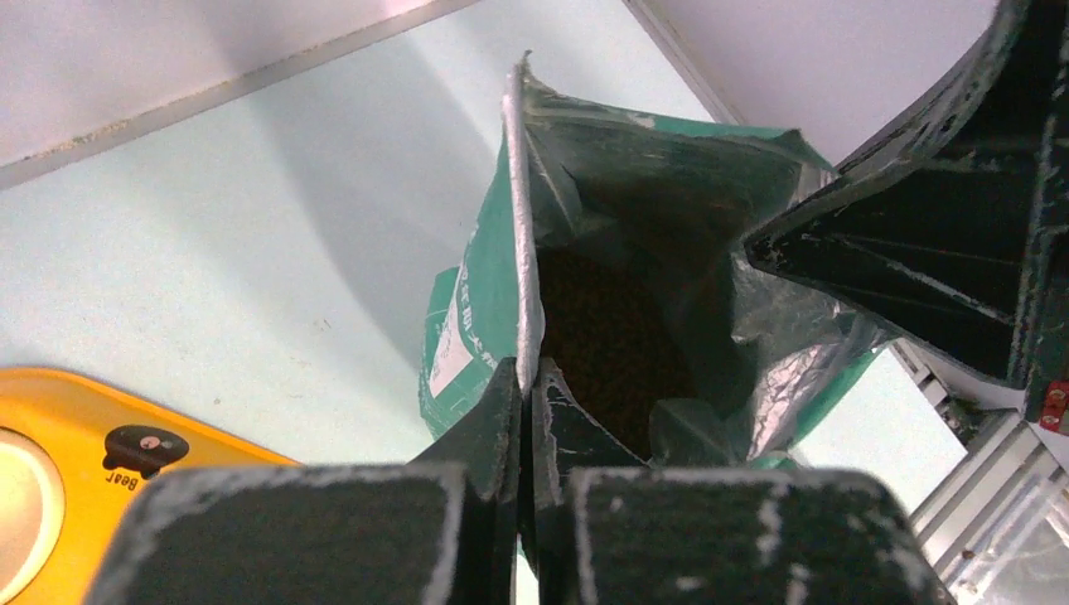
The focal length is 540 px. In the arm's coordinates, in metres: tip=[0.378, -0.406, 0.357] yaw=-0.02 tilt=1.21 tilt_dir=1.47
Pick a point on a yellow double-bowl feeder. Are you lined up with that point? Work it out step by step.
Yellow double-bowl feeder: pixel (91, 440)
Where the gripper would land if lowered vertically: (452, 446)
Offset right in the picture ≈ -0.255 m
Offset up in the picture ≈ -0.002 m
Picture right, in the arm's axes = (cos(yaw), sin(yaw)) = (cos(-0.02), sin(-0.02)) = (1.000, -0.020)
Picture up, in the arm's axes = (-sin(yaw), cos(yaw)) = (0.020, 1.000)
Move = offset right · picture right + offset up · picture up = -0.255 · (1.000, -0.020) + (-0.002) · (0.020, 1.000) = (-0.255, 0.003) m
Goal = tip + move = (0.378, -0.406) + (-0.255, 0.003) = (0.123, -0.403) m
Distance to move = √((-0.255)² + 0.003²) = 0.255 m
Lined up (within 0.02 m)? 0.255 ≥ 0.02, so no
